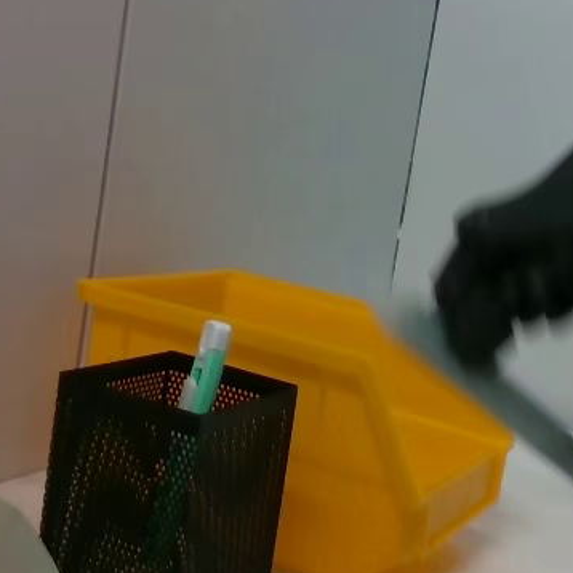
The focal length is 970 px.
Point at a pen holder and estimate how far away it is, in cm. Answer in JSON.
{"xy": [164, 495], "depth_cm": 37.5}
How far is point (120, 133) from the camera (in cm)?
58.5
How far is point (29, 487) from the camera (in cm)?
55.6
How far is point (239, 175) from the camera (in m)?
0.698
